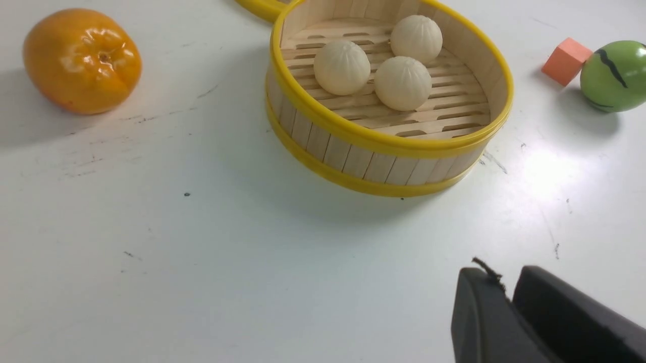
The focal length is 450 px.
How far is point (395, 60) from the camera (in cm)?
40.2
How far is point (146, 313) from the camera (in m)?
0.296
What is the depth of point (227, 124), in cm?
40.6
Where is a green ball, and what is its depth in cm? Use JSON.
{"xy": [613, 72], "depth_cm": 47.7}
